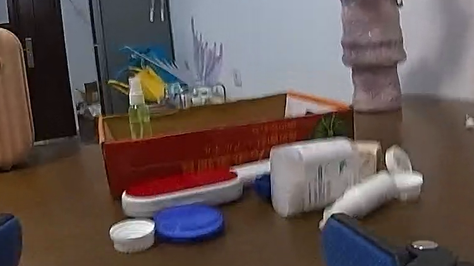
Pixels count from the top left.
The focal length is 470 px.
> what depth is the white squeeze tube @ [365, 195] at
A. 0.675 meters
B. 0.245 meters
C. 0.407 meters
C. 0.407 meters
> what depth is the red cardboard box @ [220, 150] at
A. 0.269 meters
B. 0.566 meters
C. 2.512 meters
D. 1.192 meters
B. 0.566 meters
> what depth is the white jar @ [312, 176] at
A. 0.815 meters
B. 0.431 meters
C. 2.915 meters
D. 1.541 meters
B. 0.431 meters
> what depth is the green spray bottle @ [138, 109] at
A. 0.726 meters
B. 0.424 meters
A. 0.726 meters
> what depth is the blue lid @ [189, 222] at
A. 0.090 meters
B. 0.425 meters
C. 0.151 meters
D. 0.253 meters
B. 0.425 meters
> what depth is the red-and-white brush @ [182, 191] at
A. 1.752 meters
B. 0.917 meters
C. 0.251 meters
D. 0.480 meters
D. 0.480 meters
